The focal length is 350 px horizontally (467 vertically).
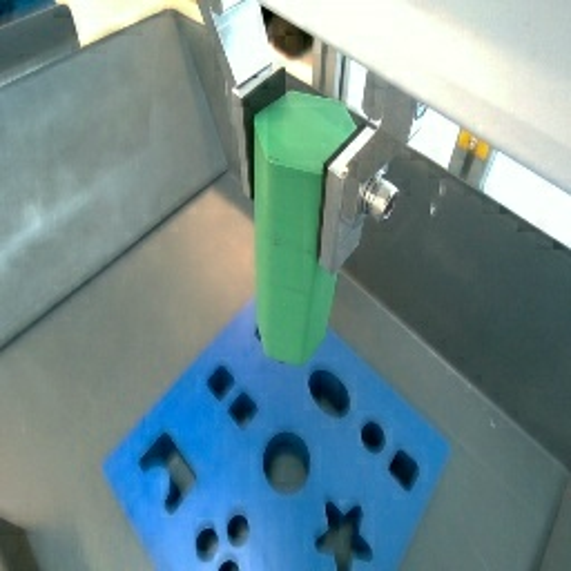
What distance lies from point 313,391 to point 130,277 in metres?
0.285

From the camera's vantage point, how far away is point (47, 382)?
41.2 centimetres

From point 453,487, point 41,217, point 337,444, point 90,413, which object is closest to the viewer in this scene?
point 337,444

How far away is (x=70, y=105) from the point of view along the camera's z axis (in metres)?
0.468

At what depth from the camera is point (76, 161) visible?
1.564 feet

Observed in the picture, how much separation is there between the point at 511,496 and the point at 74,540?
43.5 cm

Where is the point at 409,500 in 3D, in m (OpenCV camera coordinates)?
(0.114, 0.142, 0.303)

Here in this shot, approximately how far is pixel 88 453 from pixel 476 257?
43.0 centimetres

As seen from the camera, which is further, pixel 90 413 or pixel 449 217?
pixel 90 413

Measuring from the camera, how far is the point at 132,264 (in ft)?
1.641

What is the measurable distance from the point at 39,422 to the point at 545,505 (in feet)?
1.777

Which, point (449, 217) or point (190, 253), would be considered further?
point (190, 253)

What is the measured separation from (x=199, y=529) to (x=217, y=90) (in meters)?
0.451

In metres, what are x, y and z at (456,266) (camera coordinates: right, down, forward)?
(0.183, -0.015, 0.358)

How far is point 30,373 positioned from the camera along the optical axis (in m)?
0.418

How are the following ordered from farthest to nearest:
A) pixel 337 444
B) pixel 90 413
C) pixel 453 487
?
pixel 90 413, pixel 453 487, pixel 337 444

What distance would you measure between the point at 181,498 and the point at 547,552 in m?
0.344

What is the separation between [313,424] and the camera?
0.334 meters

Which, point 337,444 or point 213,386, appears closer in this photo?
point 337,444

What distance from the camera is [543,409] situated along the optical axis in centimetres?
35.1

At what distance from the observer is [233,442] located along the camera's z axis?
32.7cm

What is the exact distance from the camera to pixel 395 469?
0.340 metres

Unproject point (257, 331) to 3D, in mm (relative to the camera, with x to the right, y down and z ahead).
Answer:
(-23, 38, 381)
